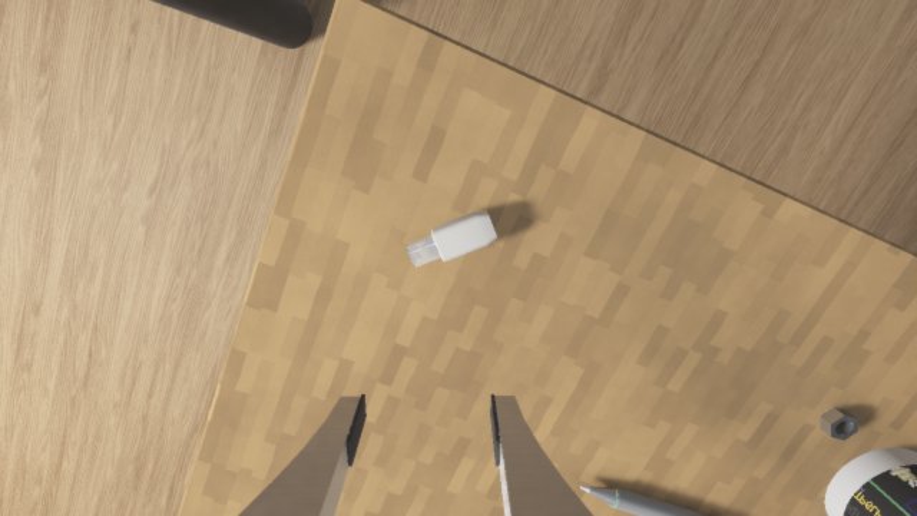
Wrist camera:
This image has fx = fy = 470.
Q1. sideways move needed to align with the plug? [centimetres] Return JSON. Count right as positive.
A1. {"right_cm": 0.7}

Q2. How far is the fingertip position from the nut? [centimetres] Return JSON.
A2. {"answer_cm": 28.7}

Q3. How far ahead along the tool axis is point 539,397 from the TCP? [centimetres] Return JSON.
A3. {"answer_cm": 13.4}

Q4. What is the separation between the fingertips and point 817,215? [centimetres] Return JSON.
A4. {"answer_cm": 24.3}

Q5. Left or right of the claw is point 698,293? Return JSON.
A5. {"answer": "right"}

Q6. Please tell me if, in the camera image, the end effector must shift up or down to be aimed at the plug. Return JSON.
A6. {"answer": "up"}

